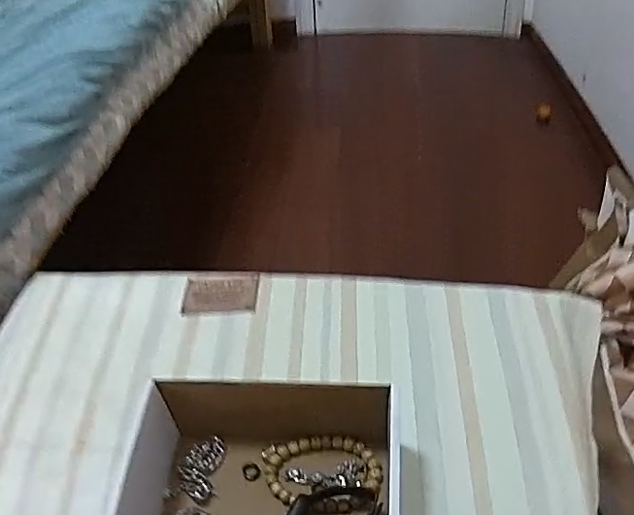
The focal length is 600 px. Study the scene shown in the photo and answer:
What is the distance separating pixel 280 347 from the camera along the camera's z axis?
525mm

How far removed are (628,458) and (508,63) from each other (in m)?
1.806

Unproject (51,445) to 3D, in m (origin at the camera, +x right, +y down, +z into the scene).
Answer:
(-0.233, 0.151, 0.463)

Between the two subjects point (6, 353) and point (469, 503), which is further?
point (6, 353)

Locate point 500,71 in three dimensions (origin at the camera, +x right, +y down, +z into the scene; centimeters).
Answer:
(64.7, -70.8, 207.0)

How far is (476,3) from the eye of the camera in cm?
231.0

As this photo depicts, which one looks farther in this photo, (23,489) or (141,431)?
(23,489)

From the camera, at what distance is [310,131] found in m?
1.761

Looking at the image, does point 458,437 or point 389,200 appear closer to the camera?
point 458,437

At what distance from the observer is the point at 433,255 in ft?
4.252

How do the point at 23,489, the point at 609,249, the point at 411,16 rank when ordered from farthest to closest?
1. the point at 411,16
2. the point at 609,249
3. the point at 23,489

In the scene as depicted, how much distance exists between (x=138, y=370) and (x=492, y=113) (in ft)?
5.155

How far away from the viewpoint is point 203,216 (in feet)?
4.842

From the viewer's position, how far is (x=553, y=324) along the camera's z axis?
1.701 feet

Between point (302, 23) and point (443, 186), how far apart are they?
4.322 feet

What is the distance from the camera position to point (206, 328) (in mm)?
551

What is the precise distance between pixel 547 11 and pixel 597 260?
1551mm

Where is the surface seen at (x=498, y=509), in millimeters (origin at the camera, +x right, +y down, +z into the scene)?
(128, 179, 386)

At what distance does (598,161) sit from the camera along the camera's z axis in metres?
1.580

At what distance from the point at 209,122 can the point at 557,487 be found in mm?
1681

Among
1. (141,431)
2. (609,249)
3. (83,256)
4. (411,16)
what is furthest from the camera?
(411,16)

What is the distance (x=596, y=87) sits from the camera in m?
1.598

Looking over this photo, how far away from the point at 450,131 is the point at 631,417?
3.812 feet
